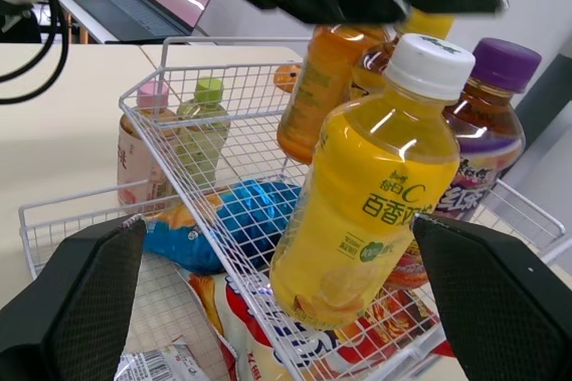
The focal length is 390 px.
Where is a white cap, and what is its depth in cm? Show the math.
Location: (429, 66)
Opposite edges: (394, 50), (465, 83)
Size in the image = sqrt((465 - 394)**2 + (83 - 50)**2) = 78 px
True size ~ 3.0 cm
Depth = focal length * true size / size in the image = 390 * 3.0 / 78 = 15.0 cm
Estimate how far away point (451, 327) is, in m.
0.08
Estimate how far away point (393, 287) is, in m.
0.26
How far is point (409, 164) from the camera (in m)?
0.15
